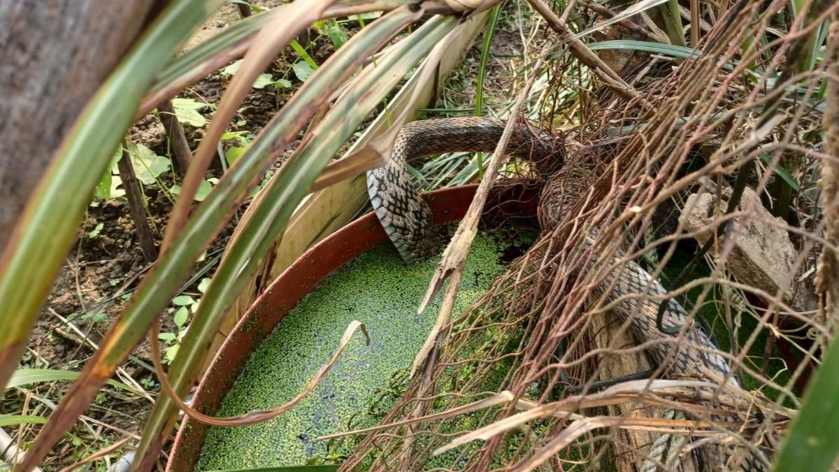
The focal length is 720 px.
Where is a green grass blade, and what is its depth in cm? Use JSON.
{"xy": [276, 203], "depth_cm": 59.8}
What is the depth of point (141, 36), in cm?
51.0
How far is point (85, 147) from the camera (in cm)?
46.4
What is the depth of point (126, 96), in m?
0.481
